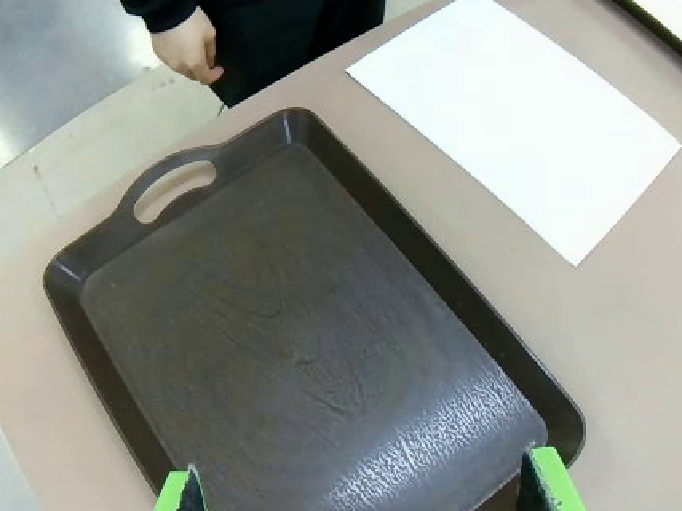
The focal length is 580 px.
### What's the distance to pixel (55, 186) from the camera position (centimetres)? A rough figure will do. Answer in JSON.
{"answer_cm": 162}

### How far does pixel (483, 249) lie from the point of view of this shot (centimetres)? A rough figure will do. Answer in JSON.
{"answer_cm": 49}

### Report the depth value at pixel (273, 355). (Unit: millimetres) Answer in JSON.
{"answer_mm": 450}

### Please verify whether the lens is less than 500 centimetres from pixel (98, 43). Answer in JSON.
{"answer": true}

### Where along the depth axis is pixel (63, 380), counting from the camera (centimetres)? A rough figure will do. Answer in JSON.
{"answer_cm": 45}

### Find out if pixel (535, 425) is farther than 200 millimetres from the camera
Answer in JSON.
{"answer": true}

